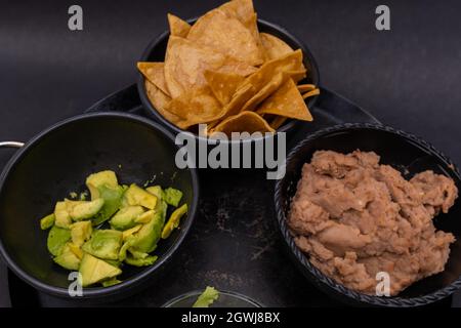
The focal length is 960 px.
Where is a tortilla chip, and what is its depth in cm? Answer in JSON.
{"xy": [196, 66], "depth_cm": 72.0}
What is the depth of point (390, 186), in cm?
68.1
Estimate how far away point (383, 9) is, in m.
0.898
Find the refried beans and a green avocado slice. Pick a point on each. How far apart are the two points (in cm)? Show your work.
Refried beans: pixel (370, 220), depth ≈ 66.2 cm
Green avocado slice: pixel (95, 271), depth ≈ 65.7 cm
Offset across the image ≈ 19.1 cm
Depth offset = 66.2 − 65.7 = 0.5 cm
Distance = √(offset across the image² + depth offset²) = √(19.1² + 0.5²) = 19.1 cm
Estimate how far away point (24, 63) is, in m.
0.879
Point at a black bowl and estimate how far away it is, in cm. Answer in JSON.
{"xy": [262, 27], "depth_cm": 76.3}
